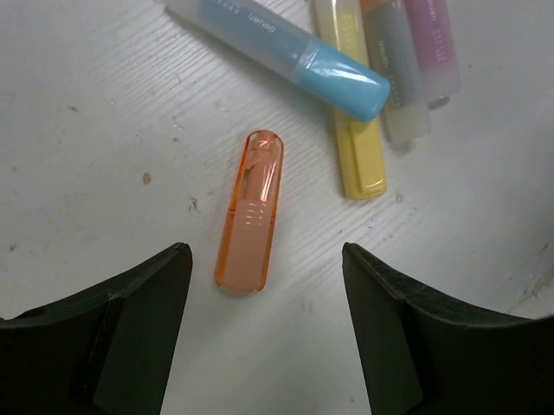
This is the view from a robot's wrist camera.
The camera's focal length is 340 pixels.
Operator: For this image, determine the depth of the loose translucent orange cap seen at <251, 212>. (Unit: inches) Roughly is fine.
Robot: From where the picture was taken, the loose translucent orange cap seen at <251, 212> is about 7 in away.
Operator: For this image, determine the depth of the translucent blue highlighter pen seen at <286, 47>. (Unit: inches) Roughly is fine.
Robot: From where the picture was taken, the translucent blue highlighter pen seen at <286, 47> is about 6 in away.
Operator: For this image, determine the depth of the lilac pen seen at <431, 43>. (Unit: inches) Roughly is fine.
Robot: From where the picture was taken, the lilac pen seen at <431, 43> is about 7 in away.
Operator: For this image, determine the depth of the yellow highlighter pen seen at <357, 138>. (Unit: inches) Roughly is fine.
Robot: From where the picture was taken, the yellow highlighter pen seen at <357, 138> is about 7 in away.
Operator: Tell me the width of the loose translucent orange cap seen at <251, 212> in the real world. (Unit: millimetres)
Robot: The real-world width of the loose translucent orange cap seen at <251, 212> is close to 25 mm.
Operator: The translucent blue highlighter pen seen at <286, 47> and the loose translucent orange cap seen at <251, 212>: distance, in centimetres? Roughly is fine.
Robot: Going straight from the translucent blue highlighter pen seen at <286, 47> to the loose translucent orange cap seen at <251, 212> covers 8 cm.
